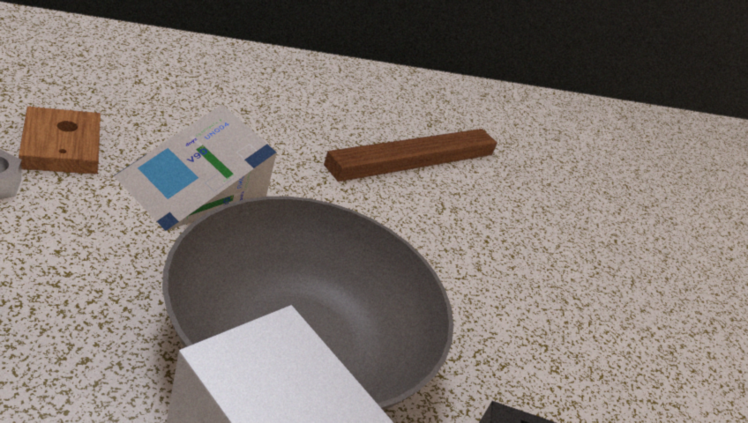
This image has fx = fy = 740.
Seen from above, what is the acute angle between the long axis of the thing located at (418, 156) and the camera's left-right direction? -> ~34°
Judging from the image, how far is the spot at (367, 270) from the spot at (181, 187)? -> ~14.6 centimetres
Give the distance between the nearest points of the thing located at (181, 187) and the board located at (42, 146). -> ~1.0 centimetres
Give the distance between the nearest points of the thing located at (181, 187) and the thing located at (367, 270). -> ~4.6 centimetres
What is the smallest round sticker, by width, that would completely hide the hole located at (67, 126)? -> ~1.4 centimetres
